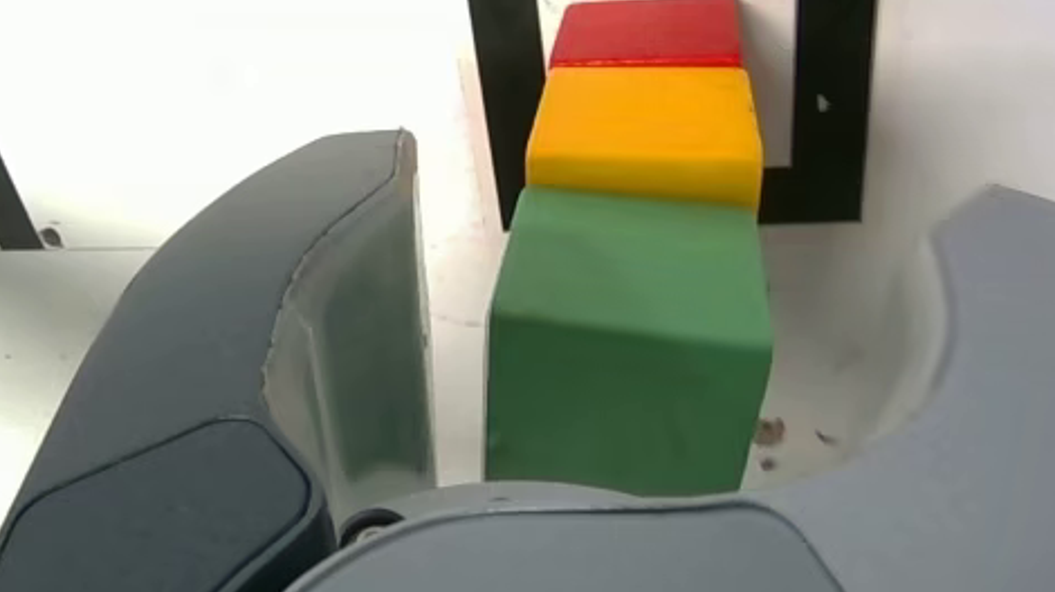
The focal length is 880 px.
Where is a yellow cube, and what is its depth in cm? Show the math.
Position in the image: (643, 131)
Opposite edges: (538, 117), (759, 139)
Apparent size = sqrt((759 - 538)^2 + (139 - 117)^2) = 222 px
Real size: about 4.0 cm
Distance from the camera = focal length * real size / apparent size = 880 * 4.0 / 222 = 15.9 cm
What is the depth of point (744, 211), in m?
0.15
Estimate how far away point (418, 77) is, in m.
0.24
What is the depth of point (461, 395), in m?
0.30
